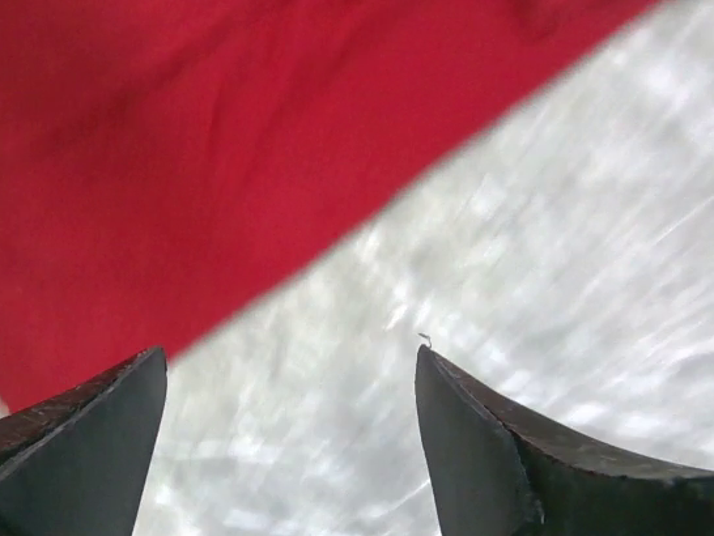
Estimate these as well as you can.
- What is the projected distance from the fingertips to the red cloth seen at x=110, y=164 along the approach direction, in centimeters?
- Still 15.7 cm.
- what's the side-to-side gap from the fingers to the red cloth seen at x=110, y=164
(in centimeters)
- Something like 10.5 cm to the left.
